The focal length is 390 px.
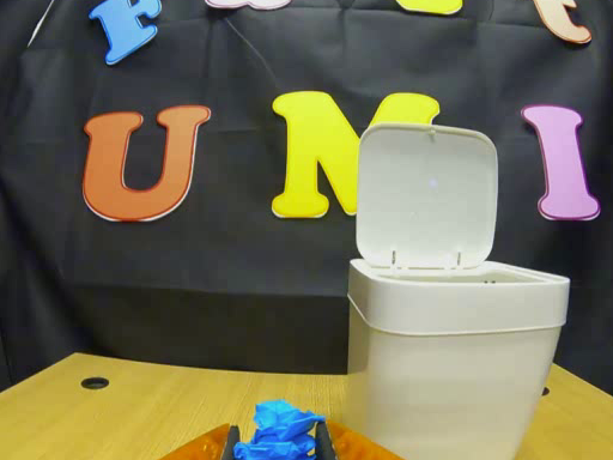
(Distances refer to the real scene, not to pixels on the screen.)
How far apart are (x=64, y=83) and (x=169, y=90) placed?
0.288m

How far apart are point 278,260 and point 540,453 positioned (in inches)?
23.54

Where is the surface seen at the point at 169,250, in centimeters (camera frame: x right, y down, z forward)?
(-27.0, 4.3, 72.1)

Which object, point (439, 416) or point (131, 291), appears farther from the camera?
point (131, 291)

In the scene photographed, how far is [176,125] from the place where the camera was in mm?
760

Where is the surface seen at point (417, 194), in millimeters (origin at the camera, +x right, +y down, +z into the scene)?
(138, -52, 463)

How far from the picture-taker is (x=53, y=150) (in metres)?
0.703

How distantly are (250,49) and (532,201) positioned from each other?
0.709 meters

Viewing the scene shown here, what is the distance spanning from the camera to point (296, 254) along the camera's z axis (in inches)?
28.59

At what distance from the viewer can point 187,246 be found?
72.4cm

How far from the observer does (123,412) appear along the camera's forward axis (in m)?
0.498

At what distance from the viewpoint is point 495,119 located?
75.0 centimetres

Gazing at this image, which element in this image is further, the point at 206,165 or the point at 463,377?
the point at 206,165

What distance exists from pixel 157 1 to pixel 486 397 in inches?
44.23

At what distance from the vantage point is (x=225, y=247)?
2.381 ft

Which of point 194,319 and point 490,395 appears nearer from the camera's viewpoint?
point 490,395

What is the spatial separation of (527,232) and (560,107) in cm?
35.2

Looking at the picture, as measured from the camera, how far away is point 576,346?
63.5cm

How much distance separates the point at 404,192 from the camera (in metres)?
0.463

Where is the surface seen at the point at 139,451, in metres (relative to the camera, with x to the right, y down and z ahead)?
(-0.224, 0.334, 0.399)

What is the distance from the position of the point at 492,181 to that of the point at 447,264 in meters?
0.139
